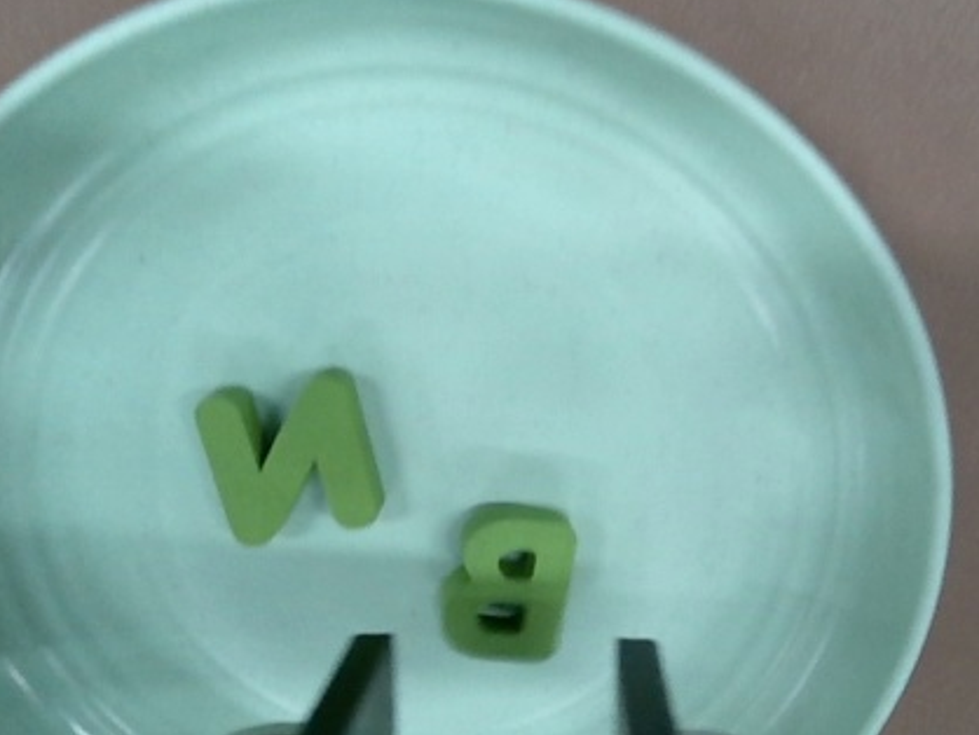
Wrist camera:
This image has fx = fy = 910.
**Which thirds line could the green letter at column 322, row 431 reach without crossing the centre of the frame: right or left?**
Left.

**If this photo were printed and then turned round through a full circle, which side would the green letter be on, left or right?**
Left.

